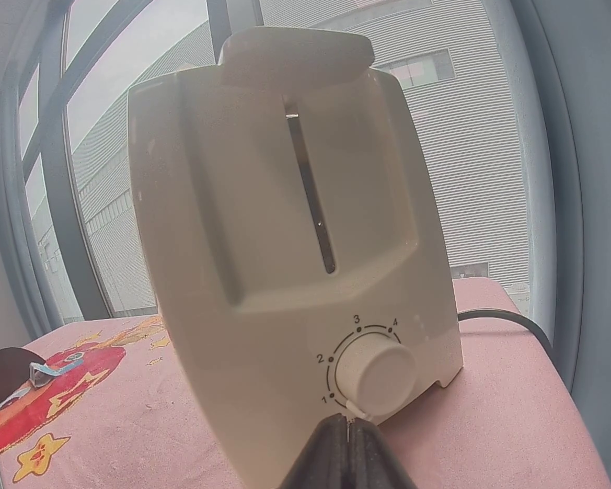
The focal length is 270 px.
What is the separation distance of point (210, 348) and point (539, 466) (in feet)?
0.401

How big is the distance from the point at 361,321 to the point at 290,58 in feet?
0.315

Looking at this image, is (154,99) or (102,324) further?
(102,324)

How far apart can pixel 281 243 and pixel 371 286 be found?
37 millimetres

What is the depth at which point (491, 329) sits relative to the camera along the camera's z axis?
14.9 centimetres

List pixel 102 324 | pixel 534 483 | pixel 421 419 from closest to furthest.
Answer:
pixel 534 483 → pixel 421 419 → pixel 102 324

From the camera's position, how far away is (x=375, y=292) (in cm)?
9.8

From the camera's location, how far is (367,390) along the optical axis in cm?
8.0

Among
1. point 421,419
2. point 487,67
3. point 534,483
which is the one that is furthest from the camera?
point 487,67

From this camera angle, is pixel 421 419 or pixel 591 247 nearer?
pixel 421 419

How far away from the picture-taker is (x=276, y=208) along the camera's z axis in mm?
93

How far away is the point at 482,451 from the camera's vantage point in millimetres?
70

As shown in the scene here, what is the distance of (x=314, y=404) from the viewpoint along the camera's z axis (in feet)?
0.287

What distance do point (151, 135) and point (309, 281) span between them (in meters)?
0.070

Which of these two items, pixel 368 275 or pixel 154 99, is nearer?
pixel 154 99

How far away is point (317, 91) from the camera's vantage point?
0.100m

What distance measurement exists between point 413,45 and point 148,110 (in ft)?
1.958

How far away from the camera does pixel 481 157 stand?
459 mm

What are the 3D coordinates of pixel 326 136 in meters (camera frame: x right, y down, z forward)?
(0.007, -0.041, 0.101)

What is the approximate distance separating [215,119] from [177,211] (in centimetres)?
3.2

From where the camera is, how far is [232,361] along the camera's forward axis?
82 mm

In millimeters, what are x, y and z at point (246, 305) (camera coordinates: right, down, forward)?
(-19, 19, 85)

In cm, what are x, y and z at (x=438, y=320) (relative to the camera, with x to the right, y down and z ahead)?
(6.1, 3.5, 11.2)
